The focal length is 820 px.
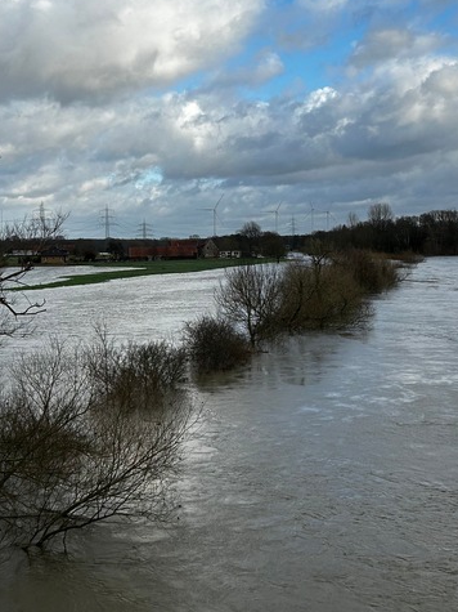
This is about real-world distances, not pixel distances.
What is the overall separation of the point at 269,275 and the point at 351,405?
19.6 m

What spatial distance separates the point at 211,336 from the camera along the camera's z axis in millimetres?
29889

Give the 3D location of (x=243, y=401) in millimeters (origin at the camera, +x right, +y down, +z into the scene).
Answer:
(430, 2762, 24243)

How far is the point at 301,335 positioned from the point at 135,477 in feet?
83.2

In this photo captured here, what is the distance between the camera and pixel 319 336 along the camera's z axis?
38.8 metres

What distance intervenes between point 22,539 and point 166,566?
2408 millimetres

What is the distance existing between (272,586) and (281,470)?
5385 millimetres

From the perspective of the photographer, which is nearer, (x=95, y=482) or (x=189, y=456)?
(x=95, y=482)

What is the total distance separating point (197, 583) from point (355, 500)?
4.18 m

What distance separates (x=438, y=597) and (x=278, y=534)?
10.2 feet

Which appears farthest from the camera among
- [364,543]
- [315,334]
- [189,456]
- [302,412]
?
[315,334]

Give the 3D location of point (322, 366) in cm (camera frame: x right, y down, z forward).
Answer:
(340, 218, 3021)

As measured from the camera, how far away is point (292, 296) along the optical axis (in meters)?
40.0

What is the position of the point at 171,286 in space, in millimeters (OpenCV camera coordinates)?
(-5261, -1806, 75296)

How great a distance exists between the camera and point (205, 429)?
20.6 m

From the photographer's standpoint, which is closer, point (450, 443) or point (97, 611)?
point (97, 611)

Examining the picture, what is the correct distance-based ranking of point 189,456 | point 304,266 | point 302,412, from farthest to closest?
1. point 304,266
2. point 302,412
3. point 189,456

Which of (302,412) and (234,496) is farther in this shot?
(302,412)

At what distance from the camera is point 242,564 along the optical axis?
1247 cm

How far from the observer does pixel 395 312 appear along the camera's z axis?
50260 mm

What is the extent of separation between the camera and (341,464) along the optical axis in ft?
56.9

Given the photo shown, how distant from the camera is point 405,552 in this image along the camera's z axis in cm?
1274

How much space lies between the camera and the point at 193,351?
96.4 ft
